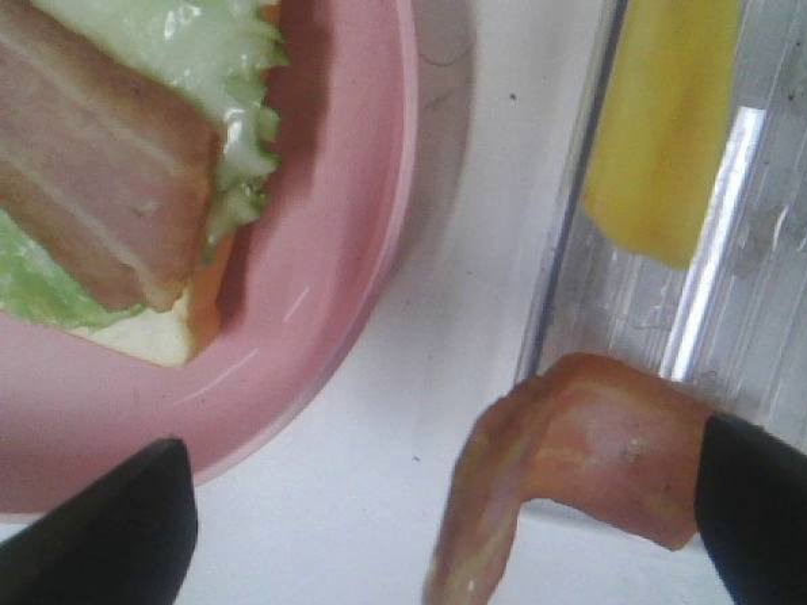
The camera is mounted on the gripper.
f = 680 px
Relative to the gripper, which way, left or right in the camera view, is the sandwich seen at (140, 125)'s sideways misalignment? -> left
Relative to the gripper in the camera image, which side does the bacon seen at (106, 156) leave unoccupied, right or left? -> right
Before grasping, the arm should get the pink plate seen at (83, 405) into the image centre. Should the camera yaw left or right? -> left
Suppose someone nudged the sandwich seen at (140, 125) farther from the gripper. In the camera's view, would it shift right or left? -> left
